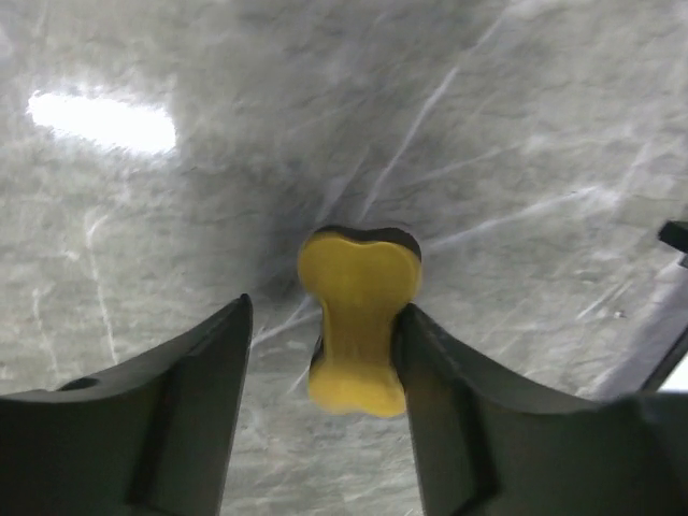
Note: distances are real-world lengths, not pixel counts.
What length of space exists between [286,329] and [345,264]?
0.06m

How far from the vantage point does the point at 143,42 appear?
0.11 meters

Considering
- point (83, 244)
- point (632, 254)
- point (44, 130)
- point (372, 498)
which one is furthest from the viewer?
point (372, 498)

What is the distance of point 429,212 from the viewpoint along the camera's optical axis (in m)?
0.16

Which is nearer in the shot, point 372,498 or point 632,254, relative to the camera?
point 632,254

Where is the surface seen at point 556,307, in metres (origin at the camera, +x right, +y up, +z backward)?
(0.100, -0.022, -0.196)

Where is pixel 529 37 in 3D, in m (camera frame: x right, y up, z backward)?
(0.058, 0.069, -0.129)

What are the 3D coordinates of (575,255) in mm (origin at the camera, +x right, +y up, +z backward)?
(101, 2, -180)

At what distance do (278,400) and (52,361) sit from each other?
96 mm

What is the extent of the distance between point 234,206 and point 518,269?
0.12m

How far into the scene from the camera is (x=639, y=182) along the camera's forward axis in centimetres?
16.5

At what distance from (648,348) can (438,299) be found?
0.14 metres

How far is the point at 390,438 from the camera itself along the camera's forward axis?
0.23 meters

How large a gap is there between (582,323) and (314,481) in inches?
6.69

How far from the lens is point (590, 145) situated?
0.15 m

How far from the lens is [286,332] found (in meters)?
0.18

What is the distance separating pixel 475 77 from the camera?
13.3 centimetres

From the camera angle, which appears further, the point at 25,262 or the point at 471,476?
the point at 25,262

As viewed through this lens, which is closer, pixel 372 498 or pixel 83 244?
pixel 83 244

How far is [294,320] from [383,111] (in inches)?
3.55

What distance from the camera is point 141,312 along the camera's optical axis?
0.16 metres

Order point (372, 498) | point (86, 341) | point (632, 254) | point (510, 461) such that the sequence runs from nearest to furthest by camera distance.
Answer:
point (510, 461)
point (86, 341)
point (632, 254)
point (372, 498)

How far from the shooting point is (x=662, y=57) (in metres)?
0.14
